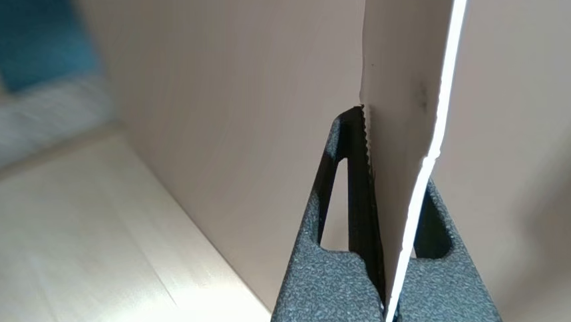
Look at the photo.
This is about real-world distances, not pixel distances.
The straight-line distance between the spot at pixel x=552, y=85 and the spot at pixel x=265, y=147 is 35.4 centimetres.
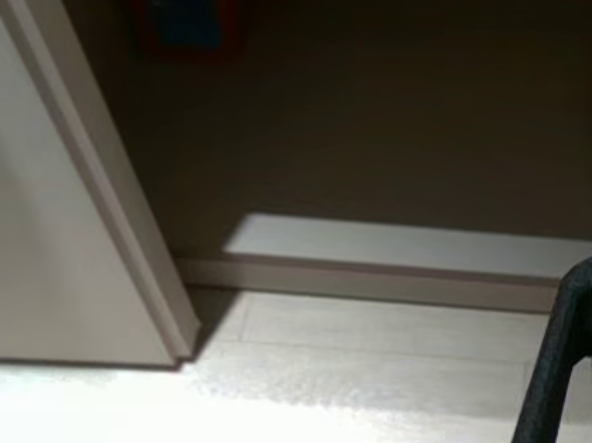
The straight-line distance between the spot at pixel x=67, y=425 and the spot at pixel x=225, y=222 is 24.5 centimetres.
